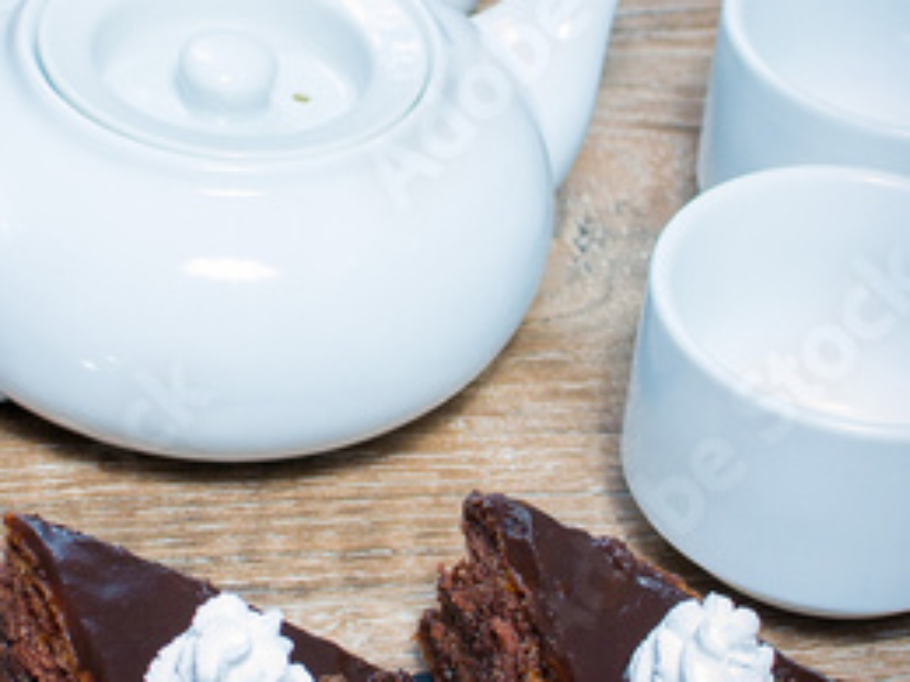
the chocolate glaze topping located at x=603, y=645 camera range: 64.8cm
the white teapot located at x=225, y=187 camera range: 69.2cm
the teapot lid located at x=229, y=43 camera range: 71.4cm
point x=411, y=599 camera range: 71.3cm
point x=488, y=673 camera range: 66.9cm
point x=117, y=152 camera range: 69.4cm
